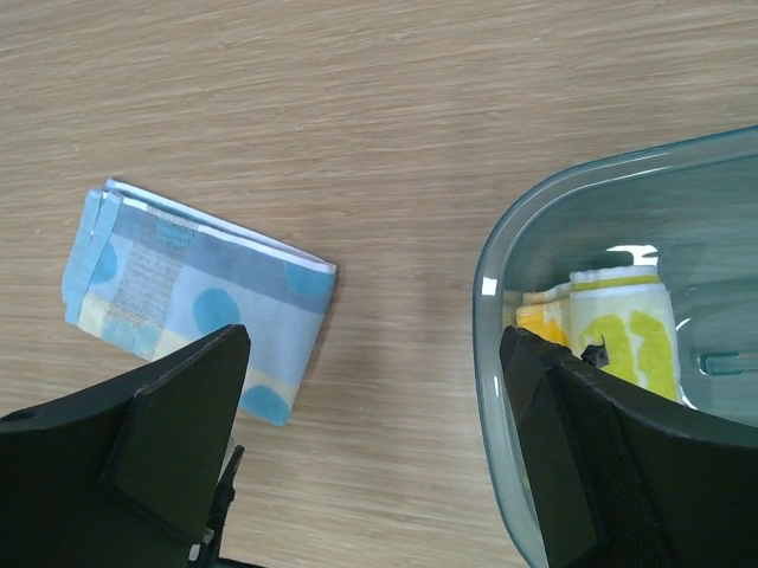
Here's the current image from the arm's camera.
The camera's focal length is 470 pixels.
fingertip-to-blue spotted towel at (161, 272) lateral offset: Left: 19.0 cm.
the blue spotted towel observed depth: 40.3 cm.
